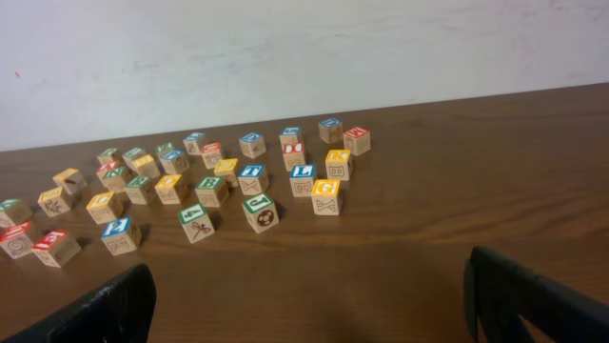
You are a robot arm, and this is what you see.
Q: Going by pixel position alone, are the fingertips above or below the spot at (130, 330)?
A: In the 2D image, the fingertips are above the spot at (130, 330).
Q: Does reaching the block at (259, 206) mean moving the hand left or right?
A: Hmm, left.
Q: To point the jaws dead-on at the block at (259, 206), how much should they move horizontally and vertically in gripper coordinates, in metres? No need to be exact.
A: You'd move 0.05 m left and 0.11 m down.
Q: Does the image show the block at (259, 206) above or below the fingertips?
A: In the image, the block at (259, 206) is above the fingertips.
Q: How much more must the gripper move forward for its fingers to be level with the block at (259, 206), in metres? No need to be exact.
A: Something like 0.23 m.
